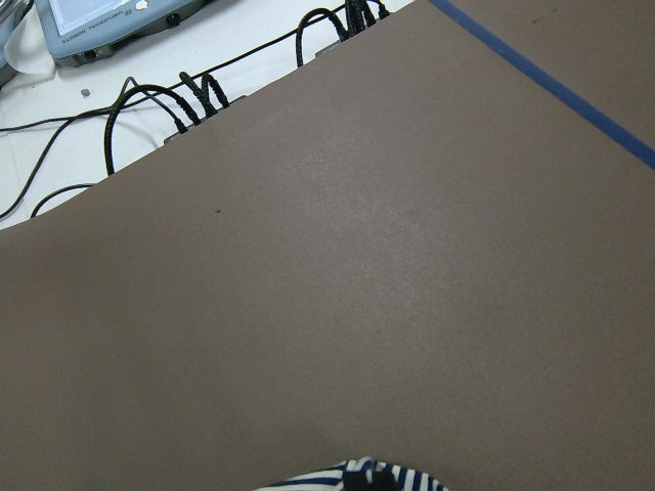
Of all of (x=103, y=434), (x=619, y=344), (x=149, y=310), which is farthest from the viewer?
(x=149, y=310)

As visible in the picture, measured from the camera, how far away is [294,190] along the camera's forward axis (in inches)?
11.50

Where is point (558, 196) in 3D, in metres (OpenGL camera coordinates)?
(0.124, 0.025, -0.255)

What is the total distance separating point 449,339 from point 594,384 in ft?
0.209

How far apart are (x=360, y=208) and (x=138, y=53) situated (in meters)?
0.440

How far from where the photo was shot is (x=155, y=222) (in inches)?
11.85

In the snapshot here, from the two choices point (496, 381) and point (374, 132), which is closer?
point (496, 381)

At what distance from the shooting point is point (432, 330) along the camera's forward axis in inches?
9.14

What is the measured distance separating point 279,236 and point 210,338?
0.069 m

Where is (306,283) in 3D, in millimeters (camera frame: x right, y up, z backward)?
(-12, -22, -258)

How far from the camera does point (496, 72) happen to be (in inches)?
12.10

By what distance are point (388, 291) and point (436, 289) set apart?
0.080 ft

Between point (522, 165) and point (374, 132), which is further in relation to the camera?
point (374, 132)

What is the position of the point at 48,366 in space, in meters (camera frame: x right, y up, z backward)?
(-0.156, -0.069, -0.263)

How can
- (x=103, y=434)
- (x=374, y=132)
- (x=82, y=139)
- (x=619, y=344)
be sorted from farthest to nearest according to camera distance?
(x=82, y=139)
(x=374, y=132)
(x=103, y=434)
(x=619, y=344)

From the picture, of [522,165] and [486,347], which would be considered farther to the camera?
[522,165]

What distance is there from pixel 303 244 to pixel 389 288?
5.7cm

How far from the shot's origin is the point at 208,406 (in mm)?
234

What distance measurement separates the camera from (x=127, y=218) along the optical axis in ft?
1.007

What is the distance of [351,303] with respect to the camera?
24.7cm

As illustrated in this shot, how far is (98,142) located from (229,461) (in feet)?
1.350

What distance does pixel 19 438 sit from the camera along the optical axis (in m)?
0.245

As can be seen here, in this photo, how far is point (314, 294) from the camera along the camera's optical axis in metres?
0.254
